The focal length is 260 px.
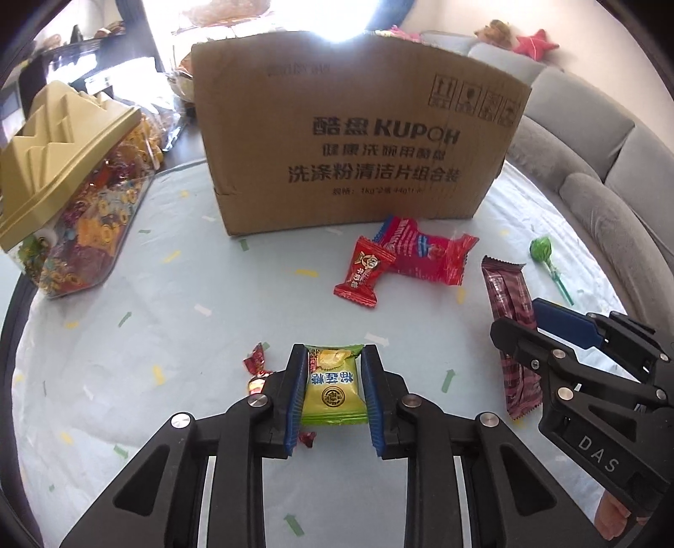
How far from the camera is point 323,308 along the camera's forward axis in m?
0.16

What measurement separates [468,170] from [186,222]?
0.811 ft

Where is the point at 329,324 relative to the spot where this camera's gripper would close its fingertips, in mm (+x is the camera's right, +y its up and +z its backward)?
(-2, 12, -26)

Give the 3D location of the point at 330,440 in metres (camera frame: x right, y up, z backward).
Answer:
(-0.002, -0.079, -0.117)

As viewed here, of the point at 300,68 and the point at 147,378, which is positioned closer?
the point at 300,68

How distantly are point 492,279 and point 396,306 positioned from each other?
0.213ft

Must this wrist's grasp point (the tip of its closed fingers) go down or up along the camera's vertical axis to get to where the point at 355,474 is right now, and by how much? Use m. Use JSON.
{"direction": "down", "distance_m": 0.061}

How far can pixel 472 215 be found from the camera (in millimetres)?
226

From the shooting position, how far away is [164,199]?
226 mm

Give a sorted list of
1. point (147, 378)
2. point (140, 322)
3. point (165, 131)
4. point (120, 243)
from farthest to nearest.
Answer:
point (165, 131), point (120, 243), point (140, 322), point (147, 378)

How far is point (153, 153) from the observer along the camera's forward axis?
0.27 meters

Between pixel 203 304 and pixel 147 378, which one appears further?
pixel 203 304

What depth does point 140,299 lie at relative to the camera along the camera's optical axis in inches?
6.13

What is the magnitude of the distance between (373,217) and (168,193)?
22.2 cm

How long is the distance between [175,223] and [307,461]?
0.722 ft

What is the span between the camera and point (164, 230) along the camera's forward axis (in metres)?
0.20

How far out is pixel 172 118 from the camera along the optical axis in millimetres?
336

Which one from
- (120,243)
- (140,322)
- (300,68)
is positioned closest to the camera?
(300,68)

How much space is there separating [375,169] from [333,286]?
86 millimetres

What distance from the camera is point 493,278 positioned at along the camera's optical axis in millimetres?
131

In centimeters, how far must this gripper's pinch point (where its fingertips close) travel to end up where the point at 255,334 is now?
5.1

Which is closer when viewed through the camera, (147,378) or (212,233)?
(147,378)

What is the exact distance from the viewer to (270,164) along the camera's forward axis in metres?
0.15

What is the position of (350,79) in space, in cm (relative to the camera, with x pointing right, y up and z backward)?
(0.9, 11.3, -10.8)

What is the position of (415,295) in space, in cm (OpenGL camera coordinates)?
(5.6, -0.6, -17.3)

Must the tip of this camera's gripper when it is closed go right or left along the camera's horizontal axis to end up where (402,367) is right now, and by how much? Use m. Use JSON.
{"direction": "right", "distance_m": 0.040}

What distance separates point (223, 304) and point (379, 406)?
0.12 m
